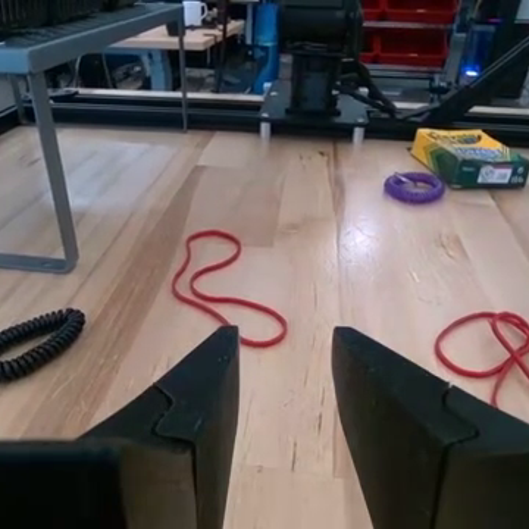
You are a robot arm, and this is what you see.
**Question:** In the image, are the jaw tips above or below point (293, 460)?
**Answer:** Above.

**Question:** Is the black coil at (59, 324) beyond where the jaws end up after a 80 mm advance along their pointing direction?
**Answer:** Yep.

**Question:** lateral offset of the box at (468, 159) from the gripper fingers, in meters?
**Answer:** Right by 0.190 m.

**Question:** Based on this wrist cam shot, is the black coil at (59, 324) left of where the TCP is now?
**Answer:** Yep.

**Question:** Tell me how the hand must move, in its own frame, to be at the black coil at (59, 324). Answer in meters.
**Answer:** Left by 0.113 m, down by 0.062 m and forward by 0.139 m.

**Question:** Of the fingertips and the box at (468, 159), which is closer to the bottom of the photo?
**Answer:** The fingertips.

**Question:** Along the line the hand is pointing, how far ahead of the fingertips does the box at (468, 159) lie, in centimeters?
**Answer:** Around 34.0 cm.

